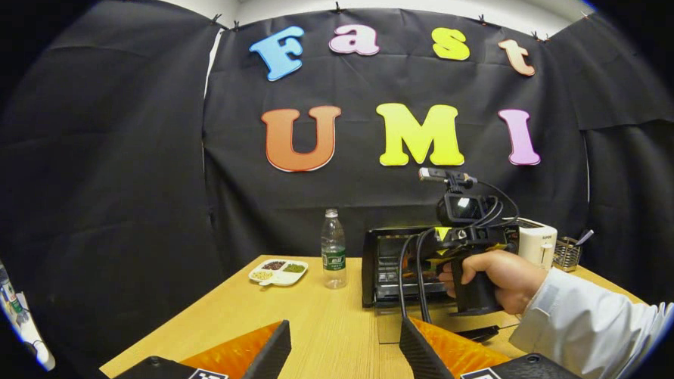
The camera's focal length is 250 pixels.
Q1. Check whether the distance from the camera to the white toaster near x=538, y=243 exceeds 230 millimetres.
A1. Yes.

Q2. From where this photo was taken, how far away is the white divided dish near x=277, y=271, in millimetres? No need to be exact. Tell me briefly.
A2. The white divided dish near x=277, y=271 sits about 606 millimetres away.

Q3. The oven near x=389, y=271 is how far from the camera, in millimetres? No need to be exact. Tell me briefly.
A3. It's about 519 millimetres away.

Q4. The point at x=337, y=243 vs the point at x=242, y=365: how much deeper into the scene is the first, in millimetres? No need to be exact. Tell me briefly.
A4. About 488 millimetres further away.

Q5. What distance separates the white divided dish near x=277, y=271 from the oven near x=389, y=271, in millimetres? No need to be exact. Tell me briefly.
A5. About 299 millimetres apart.

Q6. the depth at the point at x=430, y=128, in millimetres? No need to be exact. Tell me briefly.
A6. About 875 millimetres.

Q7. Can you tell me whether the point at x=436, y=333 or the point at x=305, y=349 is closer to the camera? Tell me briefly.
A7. The point at x=436, y=333 sits closer.

